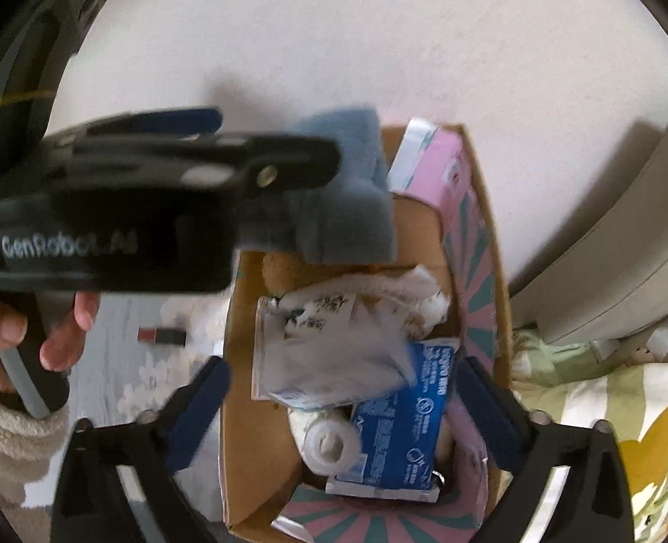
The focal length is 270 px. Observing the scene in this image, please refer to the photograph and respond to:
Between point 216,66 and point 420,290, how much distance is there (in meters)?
0.26

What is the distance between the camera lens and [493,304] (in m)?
0.14

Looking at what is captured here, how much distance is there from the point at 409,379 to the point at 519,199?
28.6cm

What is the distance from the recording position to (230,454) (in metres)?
0.14

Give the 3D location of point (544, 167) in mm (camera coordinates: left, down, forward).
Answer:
(-246, -126, 232)

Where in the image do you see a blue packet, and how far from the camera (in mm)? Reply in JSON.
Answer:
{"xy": [407, 427], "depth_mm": 156}

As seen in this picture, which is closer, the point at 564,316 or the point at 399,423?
the point at 399,423

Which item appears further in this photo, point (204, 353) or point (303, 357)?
point (204, 353)

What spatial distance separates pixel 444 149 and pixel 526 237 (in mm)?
274

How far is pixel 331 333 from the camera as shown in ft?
0.55

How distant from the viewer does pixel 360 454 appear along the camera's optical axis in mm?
154

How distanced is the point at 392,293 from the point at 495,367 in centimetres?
8.2

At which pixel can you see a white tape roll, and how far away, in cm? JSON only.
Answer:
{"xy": [330, 445], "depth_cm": 16.1}

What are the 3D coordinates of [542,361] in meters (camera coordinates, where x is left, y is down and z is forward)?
(-0.365, 0.154, 0.353)

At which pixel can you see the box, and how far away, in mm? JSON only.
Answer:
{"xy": [235, 423], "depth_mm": 148}

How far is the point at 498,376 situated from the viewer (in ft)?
0.40

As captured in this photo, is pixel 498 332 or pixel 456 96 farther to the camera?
pixel 456 96

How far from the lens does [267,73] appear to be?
186mm

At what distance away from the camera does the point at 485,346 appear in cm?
14.5

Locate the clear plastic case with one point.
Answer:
(328,356)

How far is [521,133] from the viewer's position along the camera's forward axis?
0.20 m

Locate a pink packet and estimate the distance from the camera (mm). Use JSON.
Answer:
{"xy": [434, 167], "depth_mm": 221}
